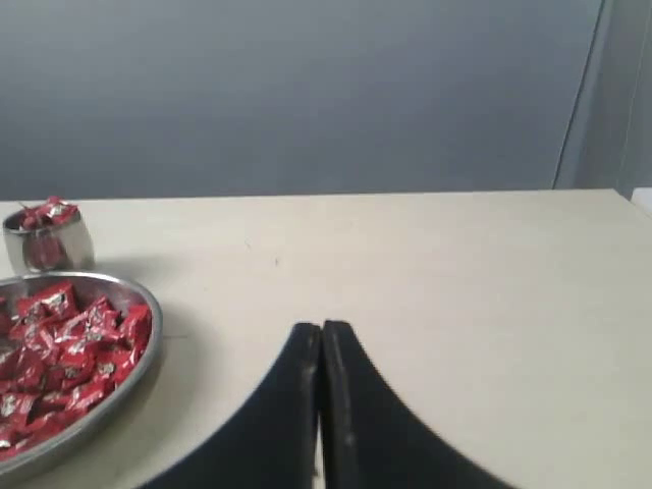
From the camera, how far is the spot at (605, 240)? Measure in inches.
22.2 inches

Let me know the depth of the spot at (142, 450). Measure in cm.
33.9 centimetres

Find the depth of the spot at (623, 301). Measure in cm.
46.9 centimetres

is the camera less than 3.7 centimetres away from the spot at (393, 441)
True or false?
False

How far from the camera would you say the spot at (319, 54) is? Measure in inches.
34.5 inches

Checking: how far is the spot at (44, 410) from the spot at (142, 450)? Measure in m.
0.074 metres

